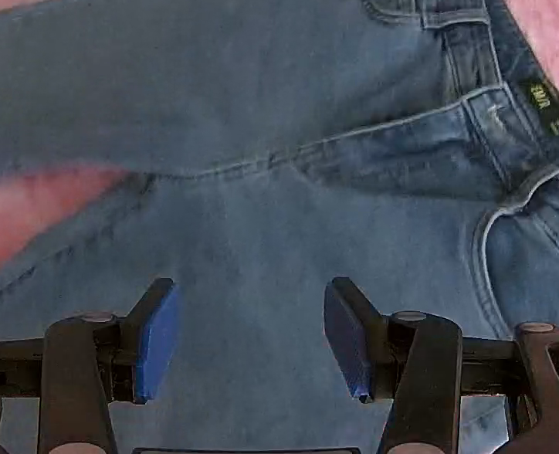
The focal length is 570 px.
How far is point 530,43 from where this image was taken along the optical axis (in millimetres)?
402

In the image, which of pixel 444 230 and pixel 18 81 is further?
pixel 18 81

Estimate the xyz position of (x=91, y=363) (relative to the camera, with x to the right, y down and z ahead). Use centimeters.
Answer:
(-2.8, 2.1, 8.2)

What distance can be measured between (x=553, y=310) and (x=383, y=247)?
0.113 metres

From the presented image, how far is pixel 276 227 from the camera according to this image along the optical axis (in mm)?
374

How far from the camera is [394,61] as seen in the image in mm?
410

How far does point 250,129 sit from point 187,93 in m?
0.064

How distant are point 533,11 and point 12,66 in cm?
46.0

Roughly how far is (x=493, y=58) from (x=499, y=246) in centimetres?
14.6

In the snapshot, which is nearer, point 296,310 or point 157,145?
point 296,310

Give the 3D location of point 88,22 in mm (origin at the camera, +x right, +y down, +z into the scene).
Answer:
(-173, -183, 481)

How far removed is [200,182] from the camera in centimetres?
39.7

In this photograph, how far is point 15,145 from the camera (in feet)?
1.463

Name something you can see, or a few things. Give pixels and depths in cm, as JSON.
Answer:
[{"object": "dark label", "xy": [540, 106], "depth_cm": 37.7}, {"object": "jeans", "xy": [248, 83], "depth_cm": 42.5}]

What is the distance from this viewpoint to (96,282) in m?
0.386

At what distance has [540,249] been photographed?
13.08 inches

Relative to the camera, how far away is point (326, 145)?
39.0cm
